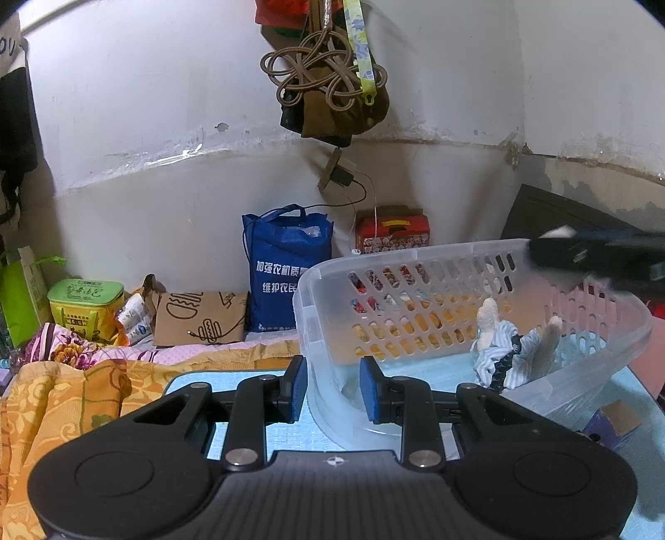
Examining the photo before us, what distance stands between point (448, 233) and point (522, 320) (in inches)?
36.42

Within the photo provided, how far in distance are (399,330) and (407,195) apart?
839 mm

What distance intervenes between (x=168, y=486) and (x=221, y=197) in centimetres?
93.1

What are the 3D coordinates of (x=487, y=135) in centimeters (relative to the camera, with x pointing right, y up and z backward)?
(60.4, 62.8, -98.7)

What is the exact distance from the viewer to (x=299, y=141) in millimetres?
847

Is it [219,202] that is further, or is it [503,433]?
[219,202]

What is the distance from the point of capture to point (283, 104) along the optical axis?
2.073 feet

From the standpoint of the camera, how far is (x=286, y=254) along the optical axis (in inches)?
33.62

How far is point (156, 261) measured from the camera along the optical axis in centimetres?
88.0

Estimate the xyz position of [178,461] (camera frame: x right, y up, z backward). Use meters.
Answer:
(-0.032, -0.035, -0.053)

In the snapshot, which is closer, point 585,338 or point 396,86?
point 585,338

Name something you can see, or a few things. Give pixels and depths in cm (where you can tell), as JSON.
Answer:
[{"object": "blue tote bag", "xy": [287, 266], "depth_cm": 86.3}, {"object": "clear plastic basket", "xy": [416, 299]}, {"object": "red carton", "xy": [393, 235], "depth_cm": 102.0}, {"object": "small purple box", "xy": [615, 424]}]

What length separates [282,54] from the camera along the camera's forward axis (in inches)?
22.44

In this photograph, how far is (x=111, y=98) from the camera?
60.9 cm

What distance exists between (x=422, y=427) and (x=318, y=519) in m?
0.040

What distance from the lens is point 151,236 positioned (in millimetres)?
841

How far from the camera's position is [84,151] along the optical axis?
2.138 ft

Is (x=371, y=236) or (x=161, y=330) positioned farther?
(x=371, y=236)
